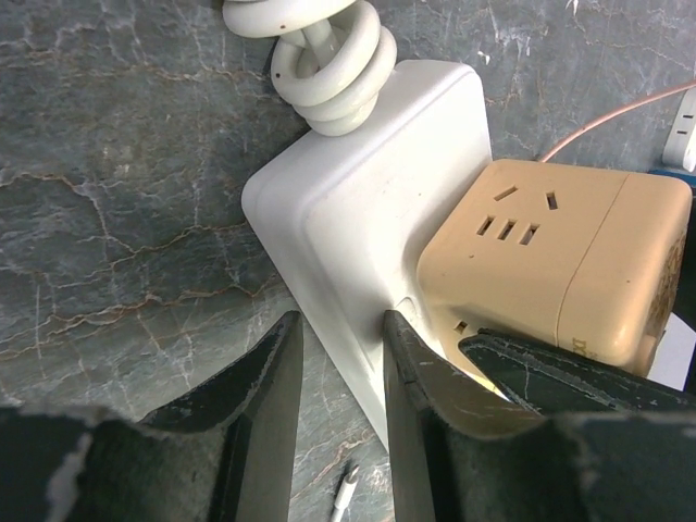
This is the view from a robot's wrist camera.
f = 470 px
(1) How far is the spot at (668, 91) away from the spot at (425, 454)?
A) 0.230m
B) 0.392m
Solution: B
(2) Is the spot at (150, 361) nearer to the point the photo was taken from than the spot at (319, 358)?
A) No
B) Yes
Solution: B
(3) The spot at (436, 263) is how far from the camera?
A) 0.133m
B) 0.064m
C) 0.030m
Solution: A
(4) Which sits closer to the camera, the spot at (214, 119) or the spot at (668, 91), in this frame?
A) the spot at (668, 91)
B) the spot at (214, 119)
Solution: B
